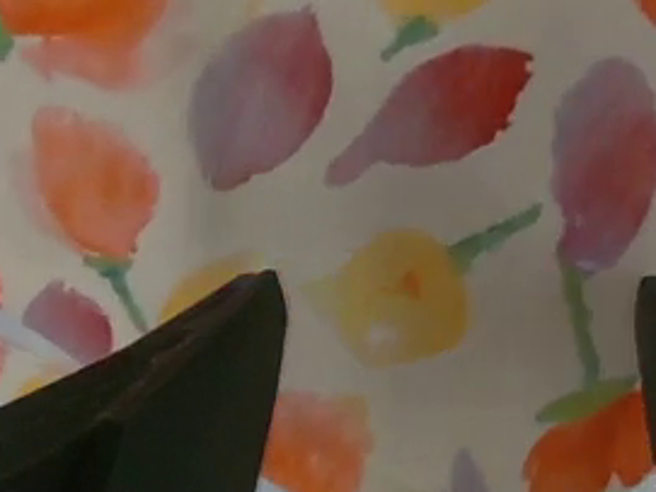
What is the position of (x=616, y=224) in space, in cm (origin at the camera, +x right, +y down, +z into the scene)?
(4.8, -0.4, 15.4)

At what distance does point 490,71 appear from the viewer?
152 mm

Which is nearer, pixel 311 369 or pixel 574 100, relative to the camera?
pixel 574 100

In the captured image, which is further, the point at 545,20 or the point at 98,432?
the point at 545,20

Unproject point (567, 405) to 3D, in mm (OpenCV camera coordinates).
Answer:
(43, 29, 167)

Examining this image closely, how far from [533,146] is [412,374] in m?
0.05

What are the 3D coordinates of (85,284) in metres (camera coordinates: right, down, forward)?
(-0.043, 0.007, 0.182)

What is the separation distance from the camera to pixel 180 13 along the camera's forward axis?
15.5 centimetres

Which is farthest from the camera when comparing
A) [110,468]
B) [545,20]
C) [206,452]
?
[545,20]

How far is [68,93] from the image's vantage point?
0.16 meters

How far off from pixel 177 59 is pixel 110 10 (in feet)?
0.04

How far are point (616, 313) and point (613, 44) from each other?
0.152 ft

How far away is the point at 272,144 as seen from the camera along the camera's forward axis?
0.541 ft

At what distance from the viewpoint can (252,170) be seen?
0.17 metres

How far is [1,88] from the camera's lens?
0.17 meters

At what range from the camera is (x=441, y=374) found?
6.86 inches

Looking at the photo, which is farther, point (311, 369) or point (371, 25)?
point (311, 369)

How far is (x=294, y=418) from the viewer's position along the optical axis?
0.18 metres

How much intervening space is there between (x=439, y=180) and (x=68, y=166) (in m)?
0.06

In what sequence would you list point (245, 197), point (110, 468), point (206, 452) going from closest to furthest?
point (110, 468) → point (206, 452) → point (245, 197)

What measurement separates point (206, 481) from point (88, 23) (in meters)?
0.08

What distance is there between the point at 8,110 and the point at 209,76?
35 millimetres

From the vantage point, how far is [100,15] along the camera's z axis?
156mm
